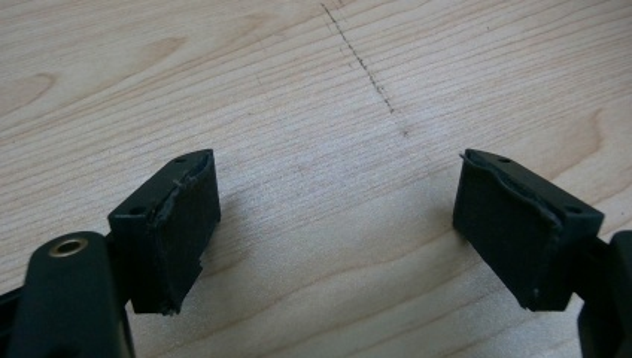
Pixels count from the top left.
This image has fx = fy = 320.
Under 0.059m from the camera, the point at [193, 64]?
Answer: No
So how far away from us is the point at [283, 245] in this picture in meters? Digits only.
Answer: 0.097
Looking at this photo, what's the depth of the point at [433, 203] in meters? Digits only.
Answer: 0.104
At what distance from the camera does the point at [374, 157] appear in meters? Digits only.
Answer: 0.110
